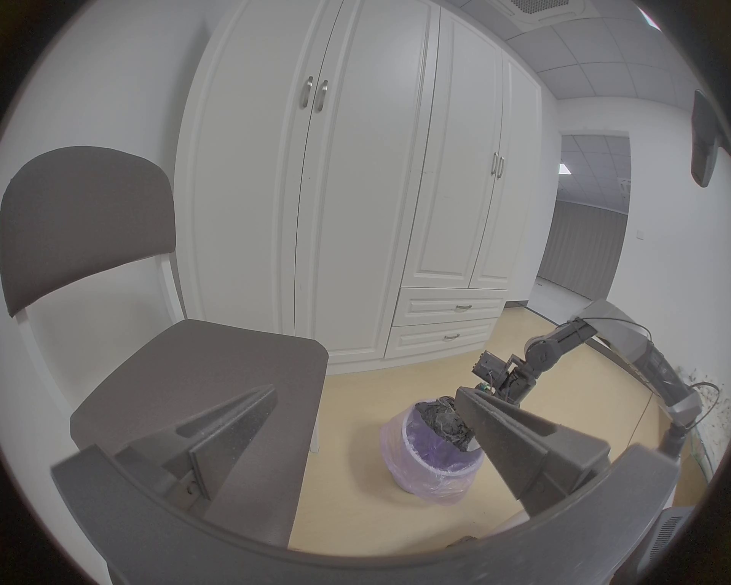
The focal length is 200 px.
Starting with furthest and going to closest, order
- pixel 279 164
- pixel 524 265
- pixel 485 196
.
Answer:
pixel 524 265
pixel 485 196
pixel 279 164

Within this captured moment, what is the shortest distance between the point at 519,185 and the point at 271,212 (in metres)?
1.15

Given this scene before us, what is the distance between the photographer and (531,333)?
154.7 cm

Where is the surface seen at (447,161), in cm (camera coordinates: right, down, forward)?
(31.2, -49.5, 62.8)

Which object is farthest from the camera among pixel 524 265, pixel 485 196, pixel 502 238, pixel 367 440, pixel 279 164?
pixel 524 265

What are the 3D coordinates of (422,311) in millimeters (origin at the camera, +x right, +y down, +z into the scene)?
(261, 85, 870)

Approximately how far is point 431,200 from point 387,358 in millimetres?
725

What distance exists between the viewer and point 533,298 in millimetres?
2734

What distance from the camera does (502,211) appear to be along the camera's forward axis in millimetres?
807

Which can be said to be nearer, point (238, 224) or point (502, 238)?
point (238, 224)

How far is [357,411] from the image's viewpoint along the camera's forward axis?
2.310 feet

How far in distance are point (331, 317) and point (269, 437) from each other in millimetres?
553

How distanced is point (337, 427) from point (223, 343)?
0.52m

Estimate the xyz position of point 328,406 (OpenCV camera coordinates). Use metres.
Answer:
(-0.141, 0.445, 0.706)

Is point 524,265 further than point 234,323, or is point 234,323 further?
point 524,265

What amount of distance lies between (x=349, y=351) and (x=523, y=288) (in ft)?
8.04

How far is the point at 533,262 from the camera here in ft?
6.49

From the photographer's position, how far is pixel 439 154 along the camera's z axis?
608mm

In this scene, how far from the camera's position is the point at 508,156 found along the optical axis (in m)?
0.69

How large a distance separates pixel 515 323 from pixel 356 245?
78.07 inches

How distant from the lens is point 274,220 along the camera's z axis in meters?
0.54

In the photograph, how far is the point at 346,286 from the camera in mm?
706

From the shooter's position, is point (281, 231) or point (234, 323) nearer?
point (281, 231)
